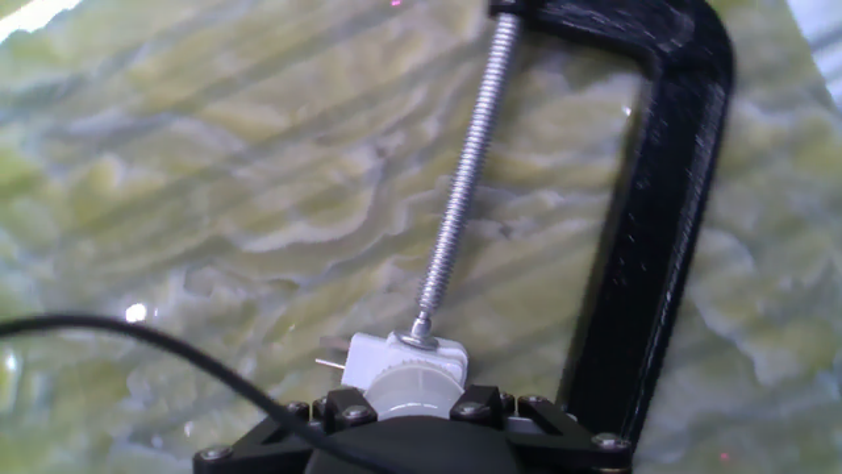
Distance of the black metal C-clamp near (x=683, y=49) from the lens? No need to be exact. 30cm
